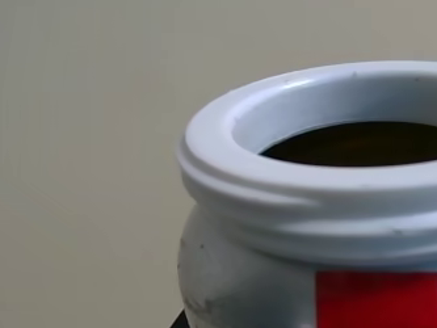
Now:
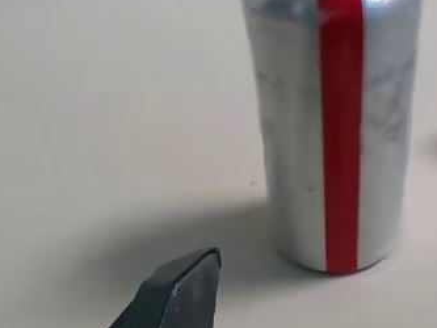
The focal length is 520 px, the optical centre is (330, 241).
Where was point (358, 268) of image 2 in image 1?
out of view
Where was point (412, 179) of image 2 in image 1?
out of view
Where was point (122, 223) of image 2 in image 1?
out of view
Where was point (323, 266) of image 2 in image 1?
out of view
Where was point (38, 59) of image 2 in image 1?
out of view
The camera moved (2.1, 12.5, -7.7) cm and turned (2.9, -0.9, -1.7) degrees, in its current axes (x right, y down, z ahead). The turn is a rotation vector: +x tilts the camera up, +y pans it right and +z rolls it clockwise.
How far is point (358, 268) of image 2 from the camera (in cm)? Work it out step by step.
Match in image 1: out of view, so can't triangulate
Depth ≈ 19.3 cm
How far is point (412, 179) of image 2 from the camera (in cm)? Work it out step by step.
Match in image 1: out of view, so can't triangulate
Depth ≈ 23.7 cm
